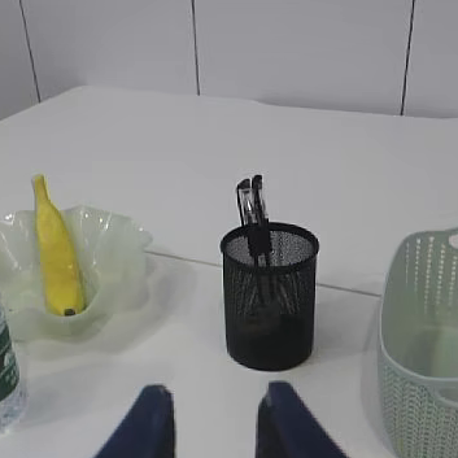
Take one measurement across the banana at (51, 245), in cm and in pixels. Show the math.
Real size ≈ 3.4 cm
Edge pixels: (39, 247), (71, 243)
Apparent size = √((71 - 39)² + (247 - 243)²) = 32 px
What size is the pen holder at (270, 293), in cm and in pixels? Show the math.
Real size ≈ 12.8 cm
Edge pixels: (269, 225), (269, 370)
Apparent size = 370 - 225 = 145 px
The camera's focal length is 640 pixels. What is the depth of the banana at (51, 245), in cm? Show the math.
Distance = focal length × real size / apparent size = 640 × 3.4 / 32 = 68.0 cm
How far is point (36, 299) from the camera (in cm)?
67.1
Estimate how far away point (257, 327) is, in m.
0.530
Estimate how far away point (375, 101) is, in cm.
116.0
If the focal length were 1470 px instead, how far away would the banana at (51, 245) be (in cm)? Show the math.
Distance = focal length × real size / apparent size = 1470 × 3.4 / 32 = 156.2 cm
